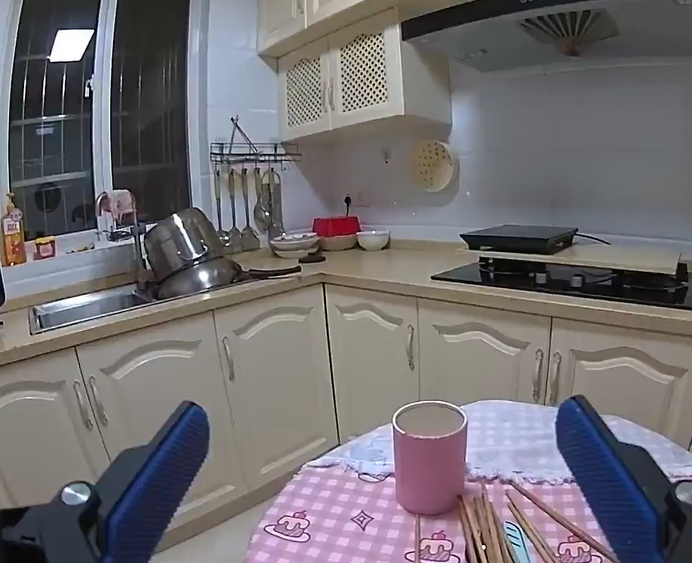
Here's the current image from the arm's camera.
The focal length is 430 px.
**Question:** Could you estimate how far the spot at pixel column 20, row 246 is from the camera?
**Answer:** ~4.0 feet

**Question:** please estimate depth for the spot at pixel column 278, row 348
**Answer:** ~4.5 feet

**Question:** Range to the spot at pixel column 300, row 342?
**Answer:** ~4.7 feet

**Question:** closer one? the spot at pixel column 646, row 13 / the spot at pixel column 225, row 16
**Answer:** the spot at pixel column 646, row 13

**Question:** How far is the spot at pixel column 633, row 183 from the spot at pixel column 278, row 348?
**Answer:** ~4.3 feet

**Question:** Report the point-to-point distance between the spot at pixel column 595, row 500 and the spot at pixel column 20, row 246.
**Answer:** ~5.6 feet

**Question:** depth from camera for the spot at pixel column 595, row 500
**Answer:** ~0.3 feet

